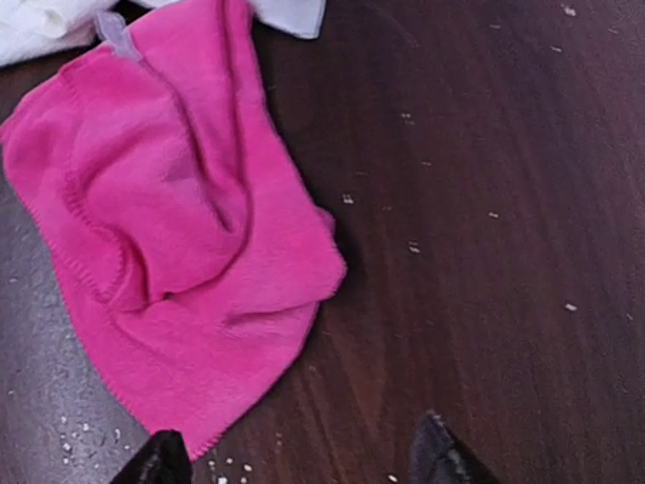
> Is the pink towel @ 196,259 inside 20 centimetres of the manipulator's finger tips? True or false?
True.
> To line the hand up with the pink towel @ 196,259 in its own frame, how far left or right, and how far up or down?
Left 4.7 centimetres, then down 2.8 centimetres.
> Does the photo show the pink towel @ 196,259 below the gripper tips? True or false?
False.
